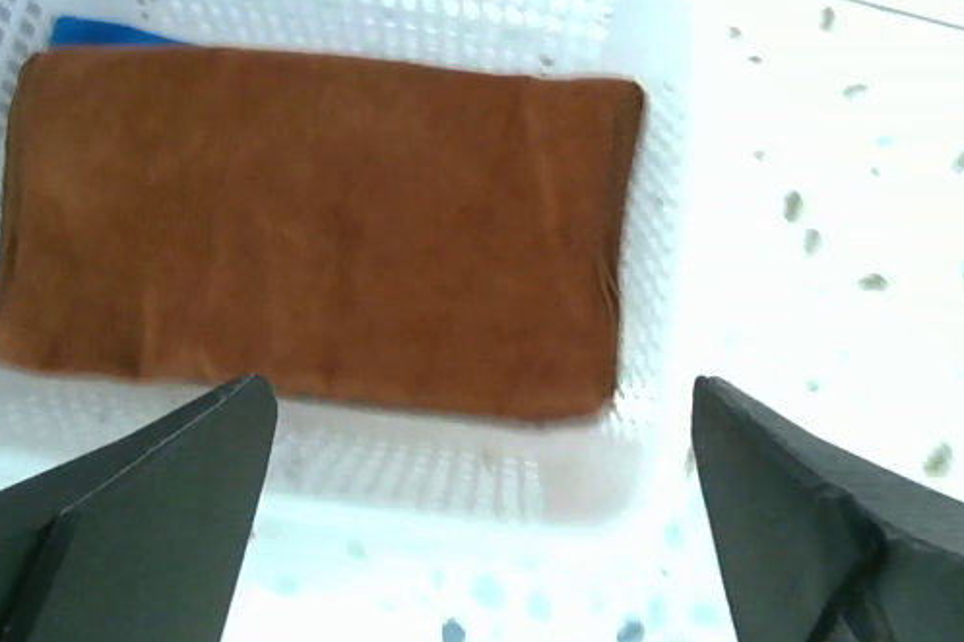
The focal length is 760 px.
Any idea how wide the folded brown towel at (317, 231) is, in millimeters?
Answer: 166 mm
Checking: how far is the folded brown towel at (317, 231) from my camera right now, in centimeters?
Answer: 36.0 cm
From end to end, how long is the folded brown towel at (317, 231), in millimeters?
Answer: 290 mm
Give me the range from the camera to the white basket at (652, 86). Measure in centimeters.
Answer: 35.0 cm
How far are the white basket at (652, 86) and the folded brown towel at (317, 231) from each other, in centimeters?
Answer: 17.2 cm
